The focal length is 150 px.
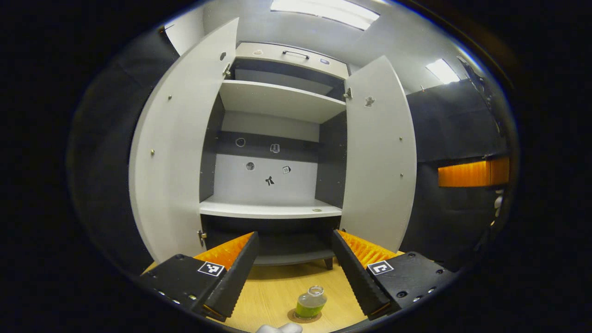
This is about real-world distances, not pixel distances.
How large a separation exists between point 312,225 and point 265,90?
67.8 cm

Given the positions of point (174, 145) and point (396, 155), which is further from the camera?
point (396, 155)

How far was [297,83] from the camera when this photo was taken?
0.57 meters

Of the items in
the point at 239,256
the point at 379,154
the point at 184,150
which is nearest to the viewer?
the point at 239,256

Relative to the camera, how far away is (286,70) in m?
0.46

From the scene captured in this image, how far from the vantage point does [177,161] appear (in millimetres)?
203

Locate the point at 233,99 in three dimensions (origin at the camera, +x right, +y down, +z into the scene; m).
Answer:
(-0.236, -0.297, 0.470)

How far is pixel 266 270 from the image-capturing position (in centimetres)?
45.8

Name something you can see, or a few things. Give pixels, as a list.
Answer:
- clear bottle (311,302)
- top drawer (291,54)
- round cork coaster (291,317)

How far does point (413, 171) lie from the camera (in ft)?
0.79

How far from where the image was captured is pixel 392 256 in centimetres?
7.6

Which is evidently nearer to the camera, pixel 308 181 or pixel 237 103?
pixel 237 103

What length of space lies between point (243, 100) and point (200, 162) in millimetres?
320

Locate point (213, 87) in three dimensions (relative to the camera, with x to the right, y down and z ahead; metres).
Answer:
(-0.216, -0.245, 0.291)

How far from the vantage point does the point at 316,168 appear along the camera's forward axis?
72.7cm

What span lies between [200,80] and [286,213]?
1.436ft

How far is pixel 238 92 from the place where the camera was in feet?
1.36

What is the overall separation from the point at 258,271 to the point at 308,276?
7.79 inches
